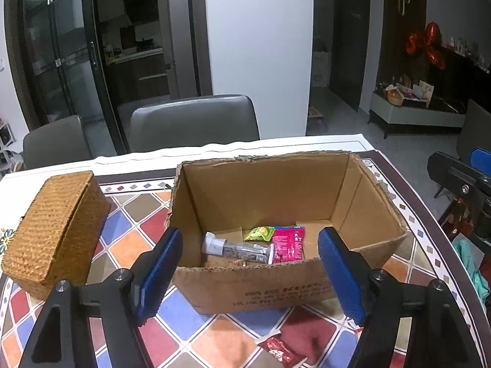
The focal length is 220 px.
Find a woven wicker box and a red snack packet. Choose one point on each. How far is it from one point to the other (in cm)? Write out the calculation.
Woven wicker box: at (67, 197), depth ≈ 30.7 cm
Red snack packet: at (288, 240), depth ≈ 31.9 cm
Difference in the image plane ≈ 39.4 cm
Depth difference = 31.9 - 30.7 = 1.2 cm
Total distance = √(difference in the image plane² + depth difference²) = √(39.4² + 1.2²) = 39.4 cm
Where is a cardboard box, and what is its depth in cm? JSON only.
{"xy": [314, 190], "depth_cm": 32.0}
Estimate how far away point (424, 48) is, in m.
1.620
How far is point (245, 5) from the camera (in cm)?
94.9
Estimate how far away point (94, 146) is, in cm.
147.7
